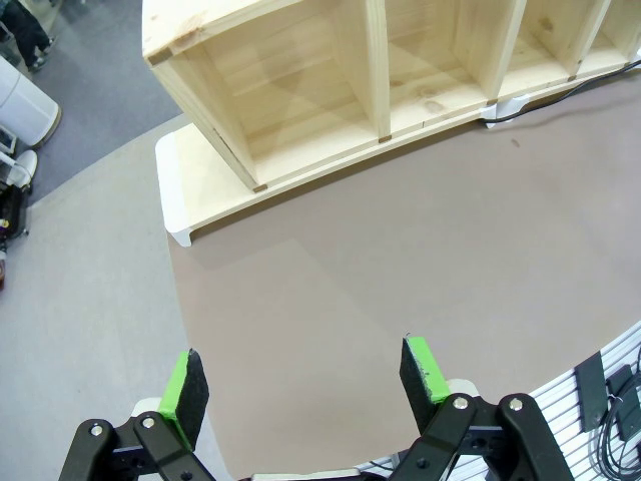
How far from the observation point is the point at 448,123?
0.496 m

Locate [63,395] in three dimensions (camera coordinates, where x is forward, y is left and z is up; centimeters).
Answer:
(142.3, 131.9, -76.8)

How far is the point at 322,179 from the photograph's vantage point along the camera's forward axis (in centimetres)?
56.4

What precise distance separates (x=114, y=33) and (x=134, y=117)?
114.1cm

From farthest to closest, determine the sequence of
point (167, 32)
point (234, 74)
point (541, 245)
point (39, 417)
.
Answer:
point (39, 417), point (234, 74), point (541, 245), point (167, 32)

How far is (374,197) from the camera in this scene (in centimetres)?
54.1

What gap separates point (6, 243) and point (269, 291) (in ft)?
7.888

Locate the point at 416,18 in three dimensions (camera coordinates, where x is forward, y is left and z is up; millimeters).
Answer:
(506, -159, 376)

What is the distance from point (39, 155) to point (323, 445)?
2.640 meters

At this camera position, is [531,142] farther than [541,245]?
Yes

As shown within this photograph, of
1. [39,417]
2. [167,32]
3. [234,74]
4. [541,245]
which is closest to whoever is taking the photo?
[167,32]

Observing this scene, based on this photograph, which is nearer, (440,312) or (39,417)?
(440,312)

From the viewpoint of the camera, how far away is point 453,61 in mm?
507

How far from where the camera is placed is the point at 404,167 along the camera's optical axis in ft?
1.791

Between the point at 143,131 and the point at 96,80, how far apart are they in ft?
2.796

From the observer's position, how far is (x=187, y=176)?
1.810ft

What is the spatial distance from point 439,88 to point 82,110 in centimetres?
241.6

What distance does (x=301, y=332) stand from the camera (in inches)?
19.83

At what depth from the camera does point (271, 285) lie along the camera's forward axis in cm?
53.2

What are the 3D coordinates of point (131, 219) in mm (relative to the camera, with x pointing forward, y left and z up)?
(1622, 927, 127)

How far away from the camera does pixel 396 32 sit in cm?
52.9

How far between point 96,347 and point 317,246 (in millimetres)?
1496
